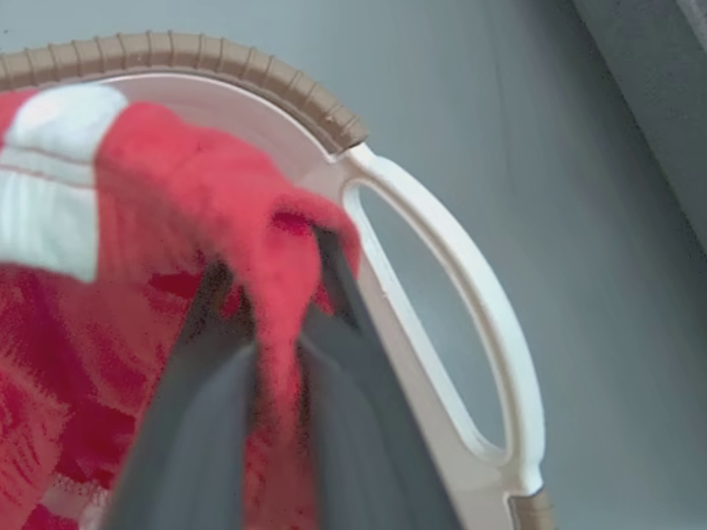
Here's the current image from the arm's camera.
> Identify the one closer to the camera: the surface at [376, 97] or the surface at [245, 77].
the surface at [245, 77]
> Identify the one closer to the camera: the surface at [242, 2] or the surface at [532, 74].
the surface at [242, 2]
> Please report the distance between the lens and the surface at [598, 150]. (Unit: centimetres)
approx. 45.7 cm
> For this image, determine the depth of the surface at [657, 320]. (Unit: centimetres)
approx. 44.9 cm
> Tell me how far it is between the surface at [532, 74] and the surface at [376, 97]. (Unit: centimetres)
approx. 12.1 cm
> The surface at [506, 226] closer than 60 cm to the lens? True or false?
true
